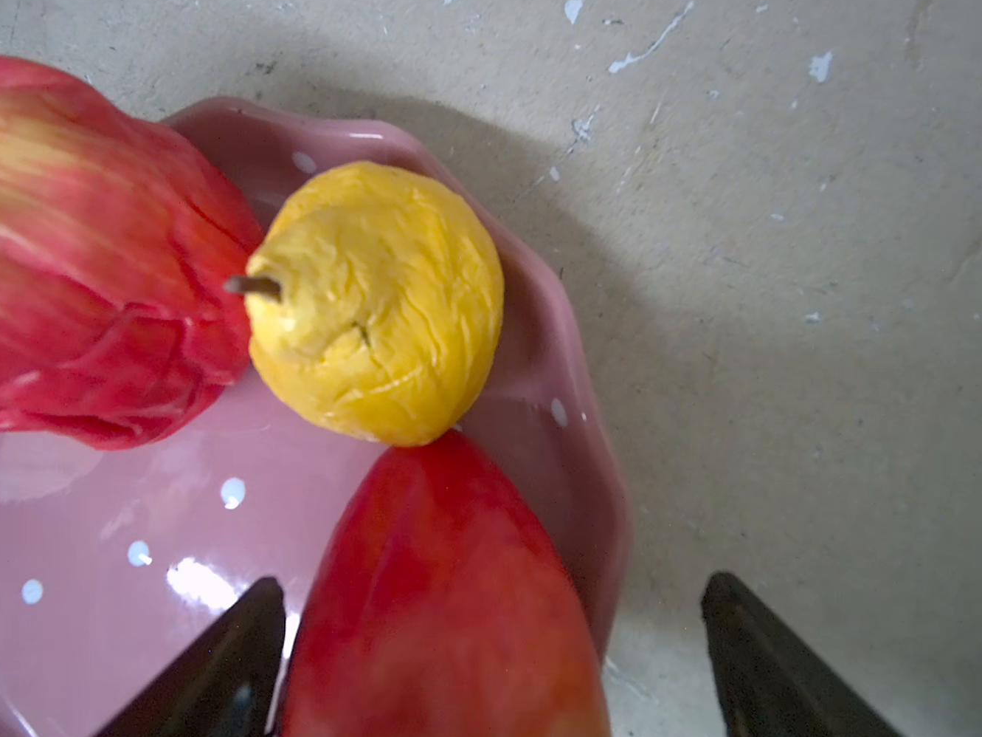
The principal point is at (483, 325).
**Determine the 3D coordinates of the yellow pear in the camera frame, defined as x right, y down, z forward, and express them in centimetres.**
(-1.8, -0.3, 8.2)

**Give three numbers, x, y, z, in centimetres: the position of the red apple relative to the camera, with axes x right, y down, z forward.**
(-7.0, -1.0, 7.3)

